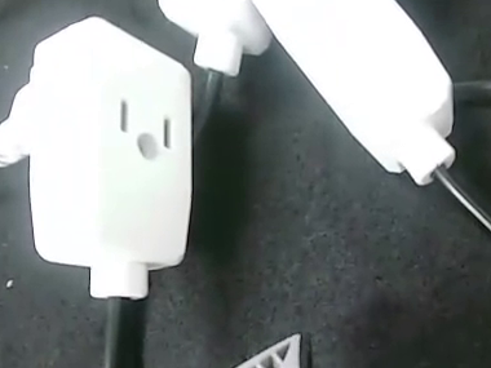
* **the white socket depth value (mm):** 119
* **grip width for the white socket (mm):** 49
